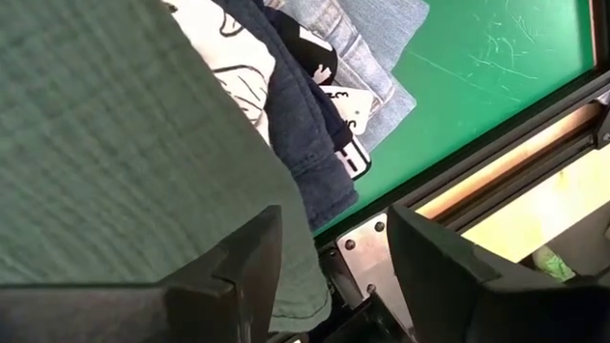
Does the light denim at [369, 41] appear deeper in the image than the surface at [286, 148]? Yes.
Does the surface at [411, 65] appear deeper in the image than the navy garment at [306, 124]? Yes.
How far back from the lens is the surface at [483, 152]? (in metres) The depth is 0.294 metres.
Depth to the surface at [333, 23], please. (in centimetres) The camera is 18.7 centimetres from the surface at [333, 23].
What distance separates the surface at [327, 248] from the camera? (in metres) Looks like 0.262 metres.
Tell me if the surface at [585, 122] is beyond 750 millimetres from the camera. No.
